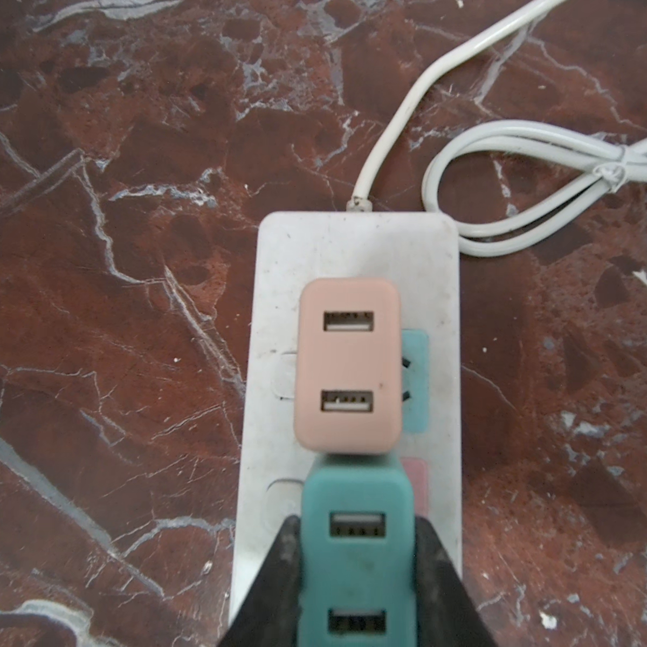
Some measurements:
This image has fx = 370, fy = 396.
Input: Would the plug @ (349, 327) make it through a 12 mm-wide passage? Answer yes or no.
Output: No.
Input: How far back from the lens is the plug @ (349, 327)?
Output: Approx. 91 mm.
Input: So how far away from us is the power strip @ (403, 248) in this picture?
Output: Approx. 138 mm.
